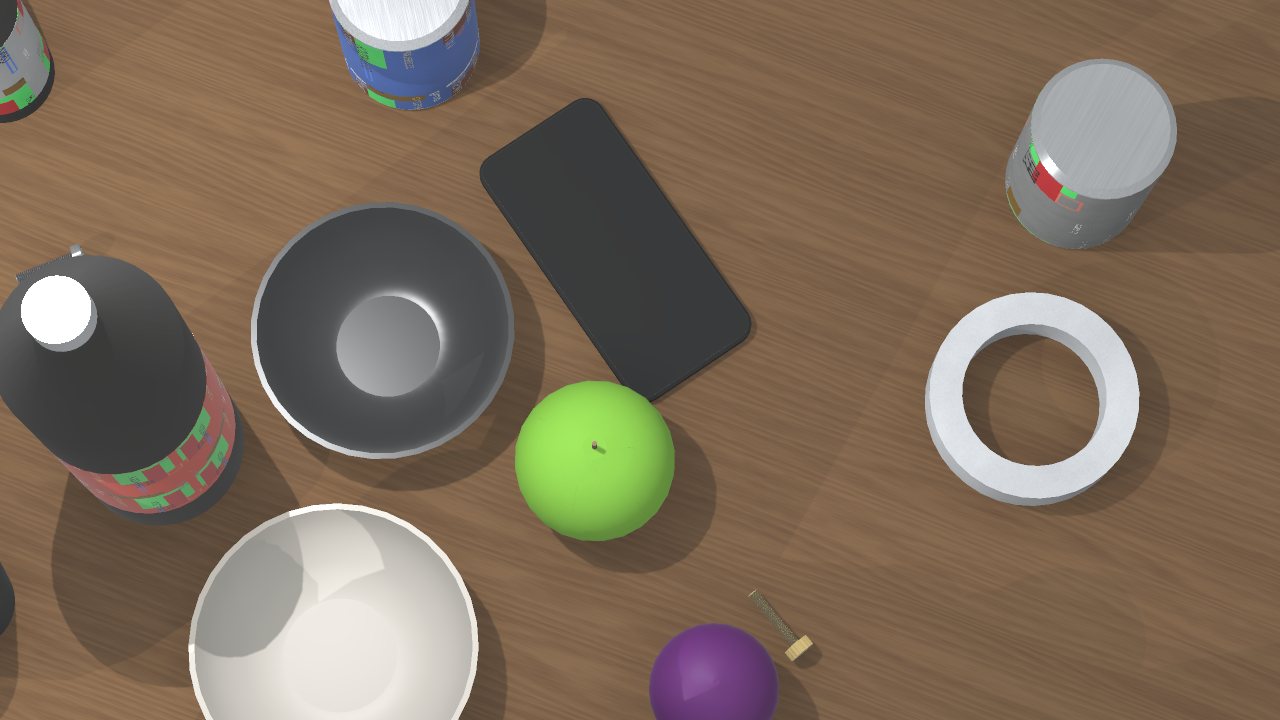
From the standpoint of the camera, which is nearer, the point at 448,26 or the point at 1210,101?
the point at 448,26

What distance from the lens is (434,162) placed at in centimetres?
162.7

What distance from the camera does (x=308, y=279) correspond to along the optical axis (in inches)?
62.68

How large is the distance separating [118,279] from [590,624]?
13.90 inches

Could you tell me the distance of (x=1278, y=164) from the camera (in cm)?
163.2

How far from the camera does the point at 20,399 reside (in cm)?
134.7

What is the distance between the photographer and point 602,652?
157.2 cm

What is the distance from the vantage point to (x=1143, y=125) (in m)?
1.521

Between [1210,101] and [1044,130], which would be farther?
[1210,101]

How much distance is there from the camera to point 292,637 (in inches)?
61.71

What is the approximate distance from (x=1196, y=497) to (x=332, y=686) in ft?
1.526

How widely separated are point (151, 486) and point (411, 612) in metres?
0.167

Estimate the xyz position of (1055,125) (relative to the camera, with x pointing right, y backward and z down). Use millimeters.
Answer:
(210, -1520, -118)

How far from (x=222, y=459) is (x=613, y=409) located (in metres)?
0.201

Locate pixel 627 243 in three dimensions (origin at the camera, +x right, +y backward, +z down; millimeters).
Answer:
(-7, -1610, -62)

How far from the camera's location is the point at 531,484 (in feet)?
5.024
